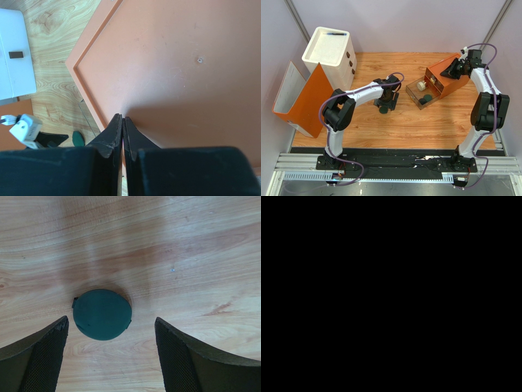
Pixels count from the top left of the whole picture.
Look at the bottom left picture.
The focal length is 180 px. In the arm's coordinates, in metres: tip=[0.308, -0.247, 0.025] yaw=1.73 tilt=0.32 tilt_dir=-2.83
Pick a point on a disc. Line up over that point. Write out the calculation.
Disc: at (102, 314)
Spot straight below the gripper: (111, 315)
Offset right in the picture ≈ -0.008 m
Offset up in the picture ≈ 0.000 m
Picture right, in the arm's axes = (cos(yaw), sin(yaw)) = (cos(1.73), sin(1.73)) = (-0.159, 0.987)
Picture up, in the arm's axes = (-sin(yaw), cos(yaw)) = (-0.987, -0.159)
Move = offset right × picture right + offset up × picture up = -0.008 × (-0.159, 0.987) + 0.000 × (-0.987, -0.159) = (0.001, -0.008) m
Target = tip + move = (0.308, -0.247) + (0.001, -0.008) = (0.309, -0.255) m
Length of the move = √(0.001² + (-0.008)²) = 0.008 m
Lined up to begin with (within 0.02 m)? 0.008 < 0.02, so yes
